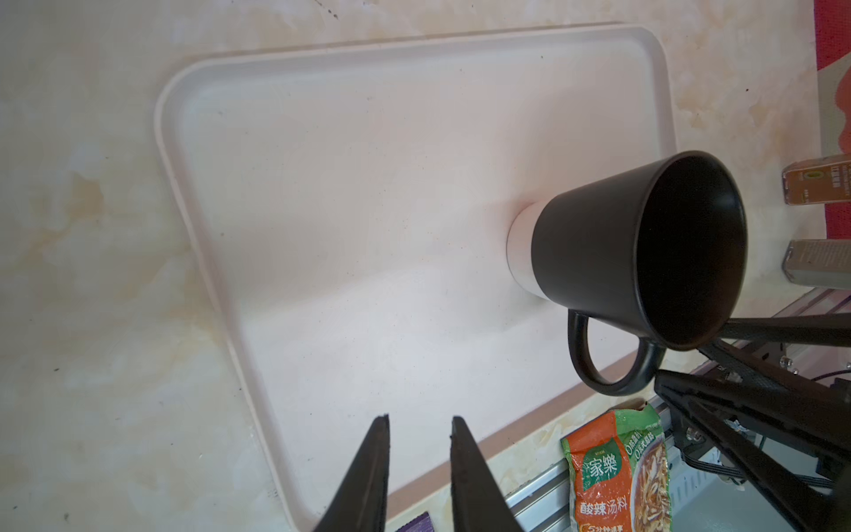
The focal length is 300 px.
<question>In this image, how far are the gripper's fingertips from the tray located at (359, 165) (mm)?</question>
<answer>Something like 144 millimeters.</answer>
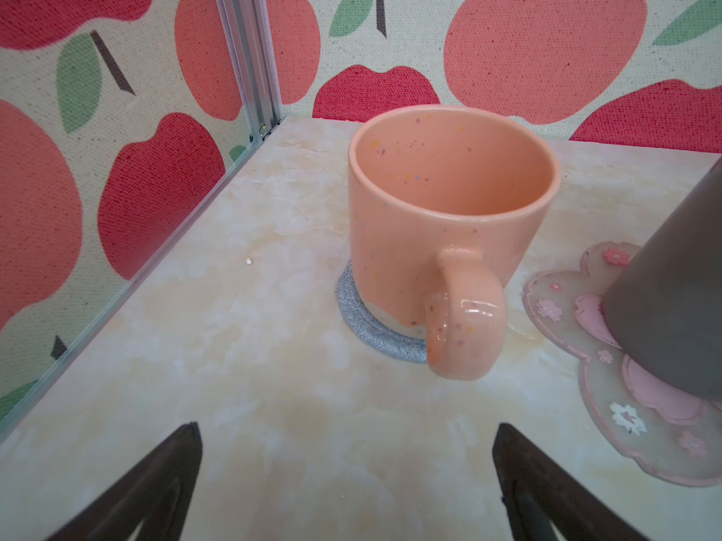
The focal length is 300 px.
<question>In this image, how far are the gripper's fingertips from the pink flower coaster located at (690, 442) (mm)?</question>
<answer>Something like 175 millimeters.</answer>
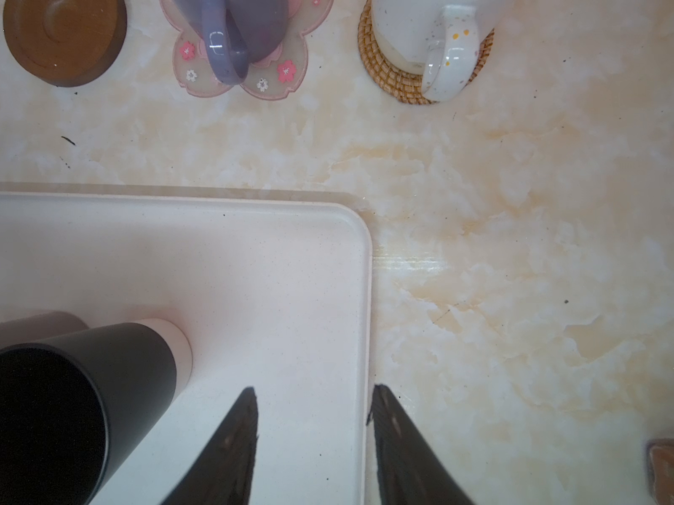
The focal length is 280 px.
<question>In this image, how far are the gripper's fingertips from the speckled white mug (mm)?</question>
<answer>Something like 199 millimeters.</answer>
